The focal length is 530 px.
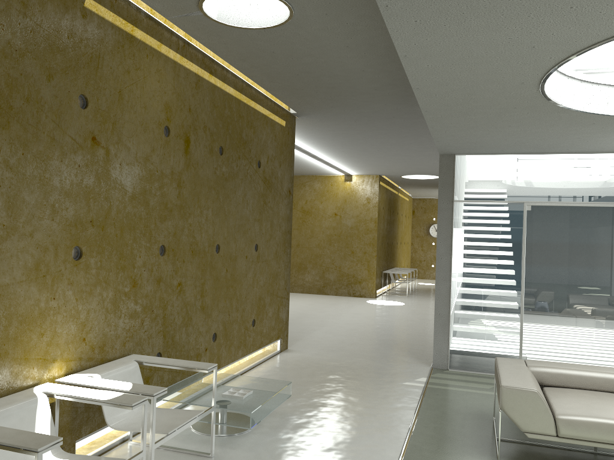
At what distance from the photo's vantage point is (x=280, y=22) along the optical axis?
421 cm

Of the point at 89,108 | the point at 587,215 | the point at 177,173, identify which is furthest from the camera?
the point at 587,215

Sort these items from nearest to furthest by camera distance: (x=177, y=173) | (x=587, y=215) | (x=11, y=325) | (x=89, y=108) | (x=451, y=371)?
(x=11, y=325), (x=89, y=108), (x=177, y=173), (x=587, y=215), (x=451, y=371)

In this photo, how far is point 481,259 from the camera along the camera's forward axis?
6.55m

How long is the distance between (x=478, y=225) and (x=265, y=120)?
293 cm

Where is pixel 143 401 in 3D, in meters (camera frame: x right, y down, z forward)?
(-0.92, 0.96, 2.98)

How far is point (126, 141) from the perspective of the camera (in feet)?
12.9

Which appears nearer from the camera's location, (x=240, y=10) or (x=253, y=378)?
(x=240, y=10)

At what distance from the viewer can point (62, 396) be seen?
304 centimetres

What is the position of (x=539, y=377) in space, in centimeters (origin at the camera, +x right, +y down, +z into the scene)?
(195, 124, 447)

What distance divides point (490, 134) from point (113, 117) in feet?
11.8

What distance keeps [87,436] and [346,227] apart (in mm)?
11135

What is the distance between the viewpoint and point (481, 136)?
5.50 m

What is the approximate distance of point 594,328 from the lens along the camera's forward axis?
20.1ft

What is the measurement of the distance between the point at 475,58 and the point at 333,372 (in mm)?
4228

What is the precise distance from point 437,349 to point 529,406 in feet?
9.46

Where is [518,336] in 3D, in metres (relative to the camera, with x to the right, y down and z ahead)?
(2.55, 1.28, 6.41)

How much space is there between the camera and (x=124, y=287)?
3.98 m

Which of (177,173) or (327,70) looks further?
(327,70)

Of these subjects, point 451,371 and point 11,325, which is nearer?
point 11,325

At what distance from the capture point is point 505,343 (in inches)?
254

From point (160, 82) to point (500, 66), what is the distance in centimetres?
262

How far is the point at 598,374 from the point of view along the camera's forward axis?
14.3 ft
